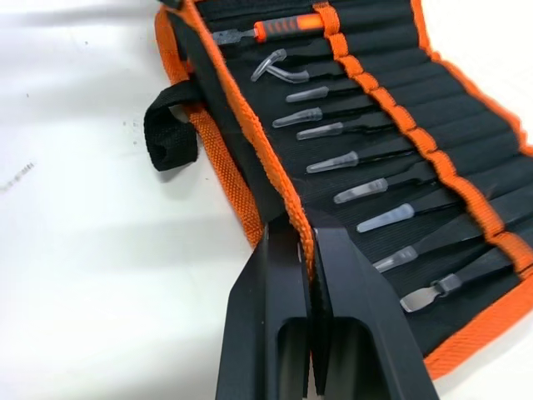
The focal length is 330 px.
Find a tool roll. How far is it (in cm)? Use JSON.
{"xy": [325, 107], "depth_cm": 16.0}
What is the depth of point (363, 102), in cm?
16.4
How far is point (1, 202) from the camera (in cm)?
11.7
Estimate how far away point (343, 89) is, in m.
0.168
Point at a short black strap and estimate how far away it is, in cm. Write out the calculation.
Location: (169, 137)
Edge pixels: (144, 125), (192, 125)
Size in pixels = 192 - 144 = 48 px
True size ~ 2.0 cm
Distance from the camera = focal length * true size / size in pixels = 330 * 2.0 / 48 = 13.8 cm
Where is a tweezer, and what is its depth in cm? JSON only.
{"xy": [513, 207], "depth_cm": 13.4}
